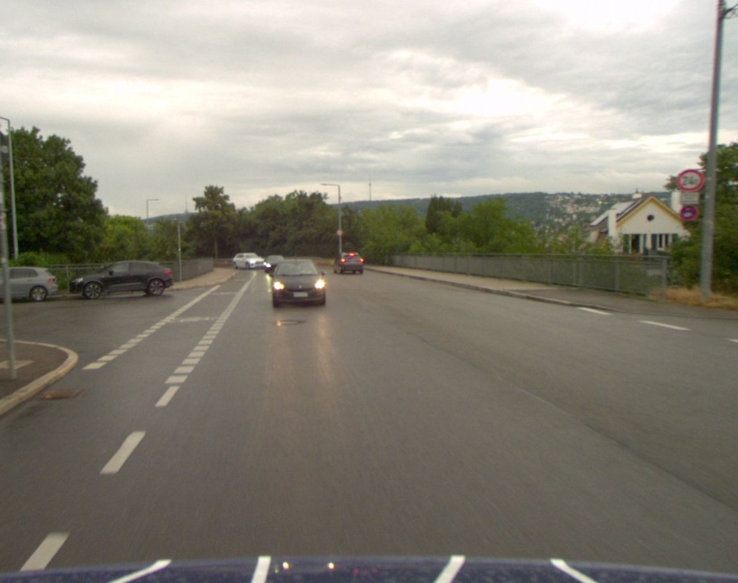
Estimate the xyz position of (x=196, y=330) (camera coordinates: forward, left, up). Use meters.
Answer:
(13.27, 4.27, -0.94)

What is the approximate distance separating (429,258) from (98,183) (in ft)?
73.0

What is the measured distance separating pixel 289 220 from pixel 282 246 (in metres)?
4.00

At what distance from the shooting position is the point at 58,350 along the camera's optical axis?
10.9m

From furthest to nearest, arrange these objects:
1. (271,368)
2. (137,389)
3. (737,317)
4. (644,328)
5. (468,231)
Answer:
(468,231) → (737,317) → (644,328) → (271,368) → (137,389)

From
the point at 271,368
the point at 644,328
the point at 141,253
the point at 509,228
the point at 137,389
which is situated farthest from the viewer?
the point at 141,253

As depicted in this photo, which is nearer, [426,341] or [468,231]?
[426,341]

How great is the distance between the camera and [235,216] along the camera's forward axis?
73097mm

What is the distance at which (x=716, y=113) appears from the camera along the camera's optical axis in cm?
1636

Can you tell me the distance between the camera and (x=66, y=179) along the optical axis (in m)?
26.0

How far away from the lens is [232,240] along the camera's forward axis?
75281 mm

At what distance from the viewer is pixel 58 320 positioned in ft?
52.2

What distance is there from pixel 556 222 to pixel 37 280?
39.4 m

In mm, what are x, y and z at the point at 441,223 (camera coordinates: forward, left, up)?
(54379, -5902, 6260)

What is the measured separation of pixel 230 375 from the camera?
8.24 metres

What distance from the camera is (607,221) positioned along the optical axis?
61.0 m

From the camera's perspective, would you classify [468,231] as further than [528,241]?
Yes

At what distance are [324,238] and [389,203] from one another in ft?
46.7

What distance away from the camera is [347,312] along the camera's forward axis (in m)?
16.3

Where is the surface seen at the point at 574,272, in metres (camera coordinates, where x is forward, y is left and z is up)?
(21.99, -6.91, 0.74)

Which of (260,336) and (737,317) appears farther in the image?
(737,317)

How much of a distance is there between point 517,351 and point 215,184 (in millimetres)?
67774

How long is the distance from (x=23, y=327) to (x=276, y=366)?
9.81 meters
